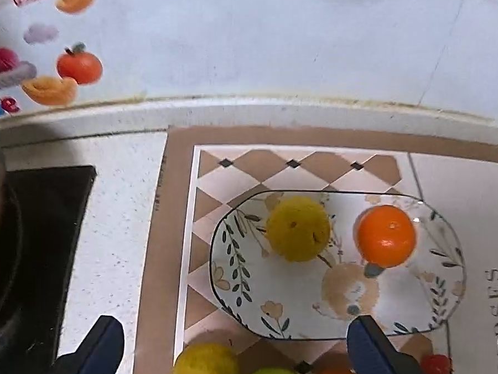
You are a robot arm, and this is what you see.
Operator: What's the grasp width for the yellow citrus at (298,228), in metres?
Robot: 0.062 metres
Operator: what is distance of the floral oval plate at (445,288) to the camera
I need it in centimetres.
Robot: Roughly 31.9 centimetres.
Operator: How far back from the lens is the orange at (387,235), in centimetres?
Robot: 31.0 centimetres, roughly.
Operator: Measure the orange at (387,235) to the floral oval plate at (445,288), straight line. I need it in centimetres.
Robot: Close to 10.3 centimetres.
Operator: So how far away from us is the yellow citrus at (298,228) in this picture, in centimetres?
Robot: The yellow citrus at (298,228) sits about 30.6 centimetres away.
